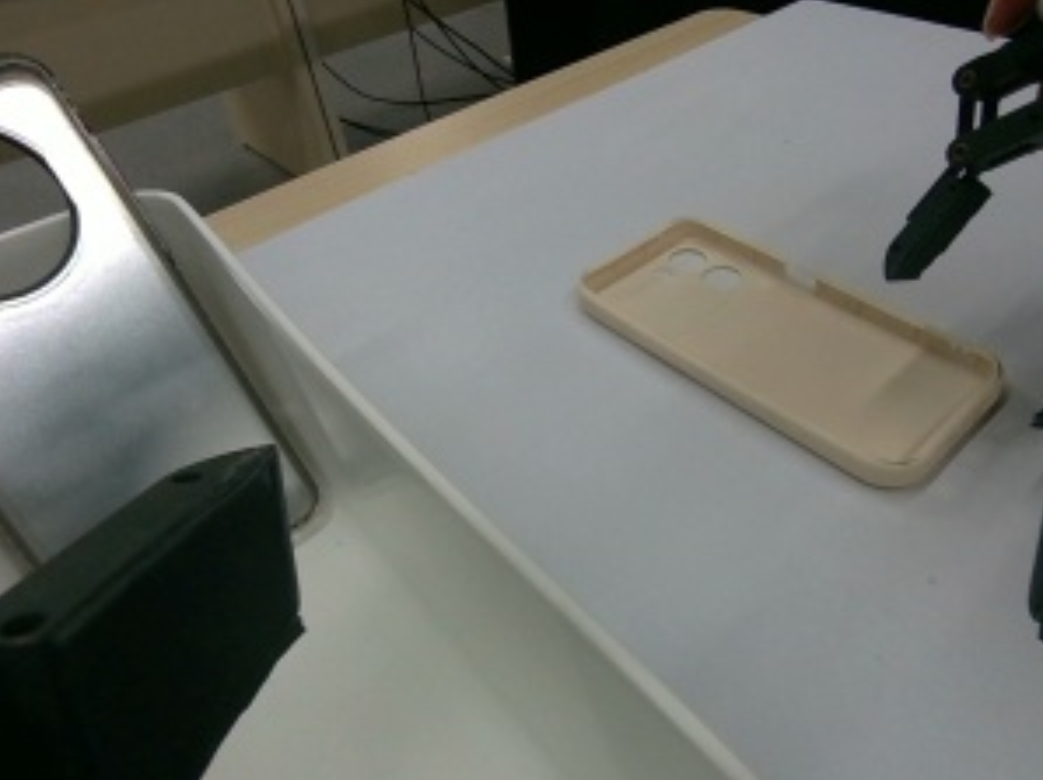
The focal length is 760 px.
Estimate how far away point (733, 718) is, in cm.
20.8
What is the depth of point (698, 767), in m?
0.117
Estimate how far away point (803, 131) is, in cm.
45.9
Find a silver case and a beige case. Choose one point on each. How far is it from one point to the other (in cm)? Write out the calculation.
Silver case: at (40, 365), depth ≈ 22.7 cm
Beige case: at (789, 358), depth ≈ 31.2 cm
Offset across the image ≈ 24.7 cm
Depth offset = 31.2 − 22.7 = 8.5 cm
Straight-line distance = √(offset across the image² + depth offset²) = √(24.7² + 8.5²) = 26.1 cm
